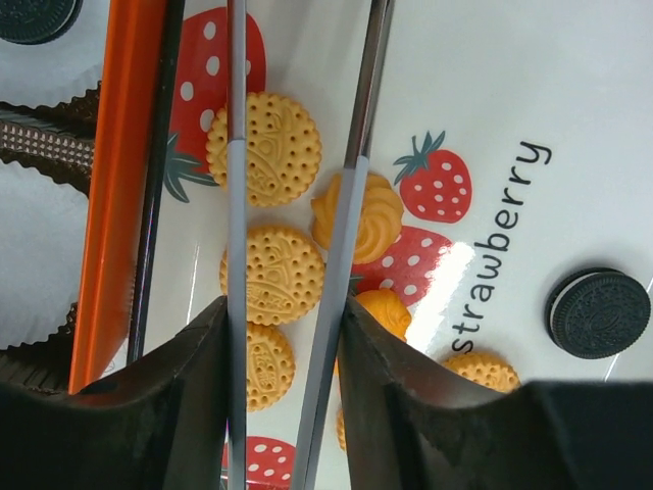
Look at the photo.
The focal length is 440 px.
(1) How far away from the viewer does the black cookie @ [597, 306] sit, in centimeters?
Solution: 20.9 cm
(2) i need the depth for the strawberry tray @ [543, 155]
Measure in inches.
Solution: 7.8 in
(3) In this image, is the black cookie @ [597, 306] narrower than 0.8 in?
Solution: No
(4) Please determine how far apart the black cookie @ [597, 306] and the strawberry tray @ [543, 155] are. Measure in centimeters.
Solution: 7.8 cm
